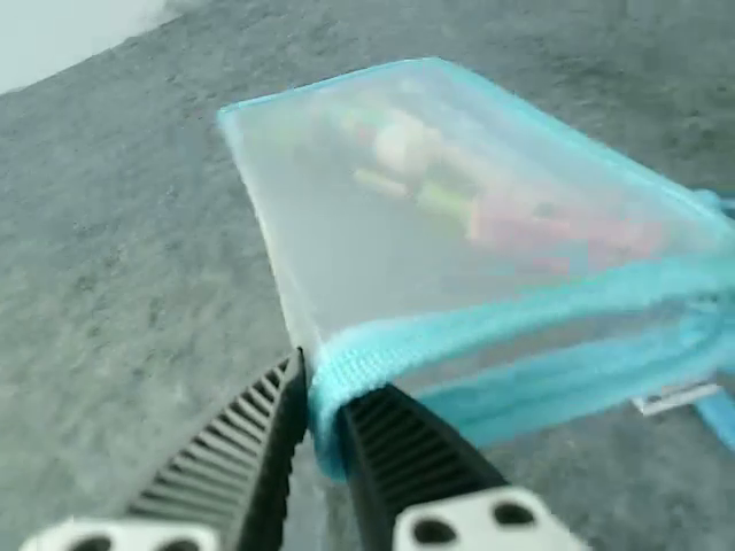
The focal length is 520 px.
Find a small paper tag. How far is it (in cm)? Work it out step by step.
Position in the image: (672, 396)
Endpoints: (638, 407), (716, 384)
Size in the image = √((716 − 638)² + (407 − 384)²) = 81 px
Real size ≈ 2.7 cm
Depth = focal length × real size / size in the image = 520 × 2.7 / 81 = 17.3 cm
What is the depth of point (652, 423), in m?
0.171
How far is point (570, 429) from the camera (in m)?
0.175
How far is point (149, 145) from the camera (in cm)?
30.4
